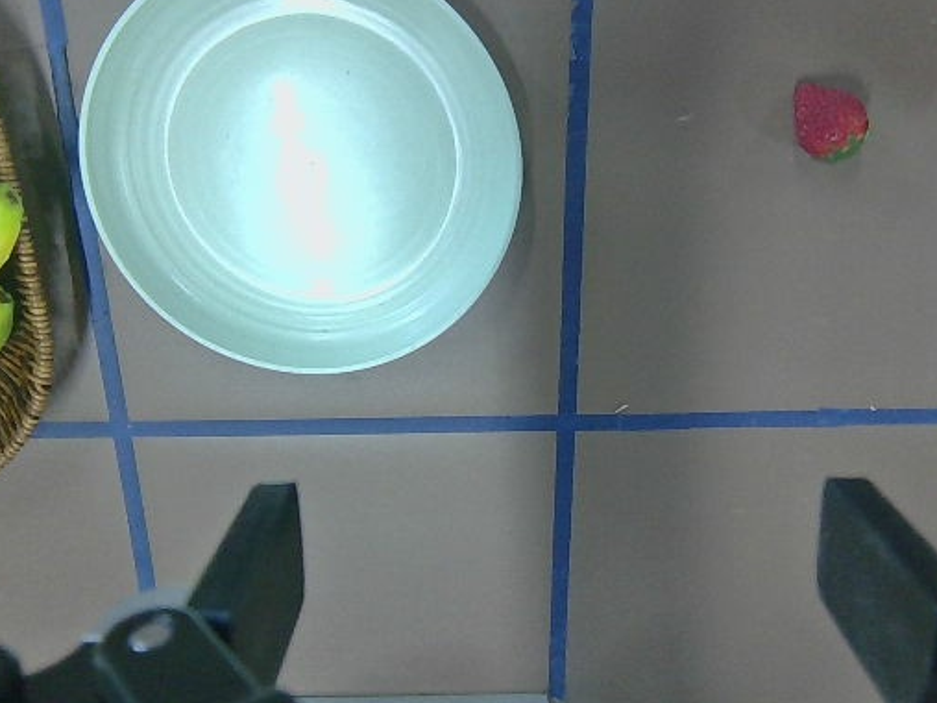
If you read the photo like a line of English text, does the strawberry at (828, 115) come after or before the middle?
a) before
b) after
b

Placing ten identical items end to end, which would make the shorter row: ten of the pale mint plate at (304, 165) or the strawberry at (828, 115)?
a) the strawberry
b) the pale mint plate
a

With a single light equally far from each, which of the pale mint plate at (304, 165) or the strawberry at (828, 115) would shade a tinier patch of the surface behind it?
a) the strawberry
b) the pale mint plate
a

